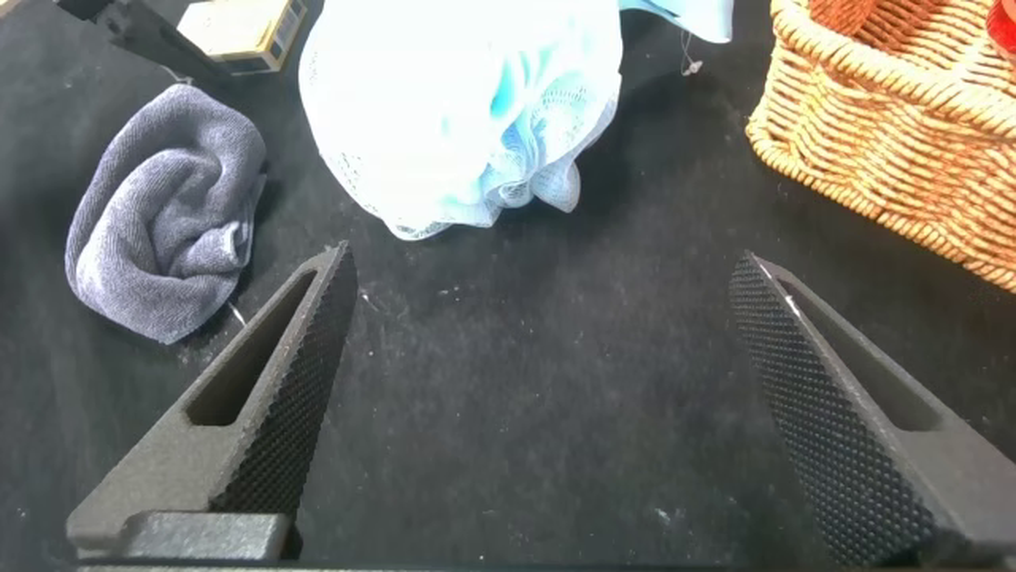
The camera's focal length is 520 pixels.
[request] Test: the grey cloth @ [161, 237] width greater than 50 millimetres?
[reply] Yes.
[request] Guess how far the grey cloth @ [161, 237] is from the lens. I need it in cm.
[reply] 26.2 centimetres.
